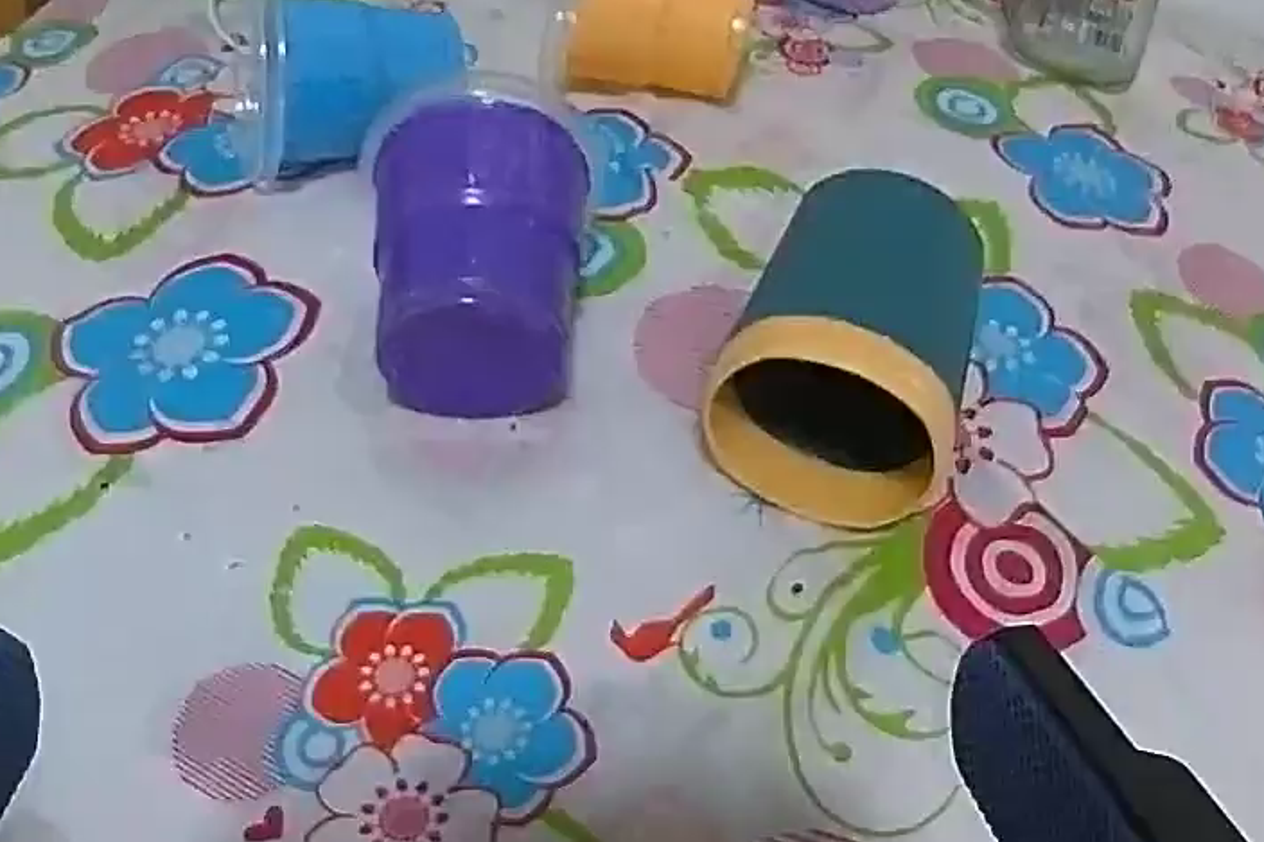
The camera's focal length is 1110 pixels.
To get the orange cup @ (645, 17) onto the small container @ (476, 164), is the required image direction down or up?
down
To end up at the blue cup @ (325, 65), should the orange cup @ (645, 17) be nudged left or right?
left
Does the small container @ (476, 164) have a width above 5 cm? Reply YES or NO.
YES.
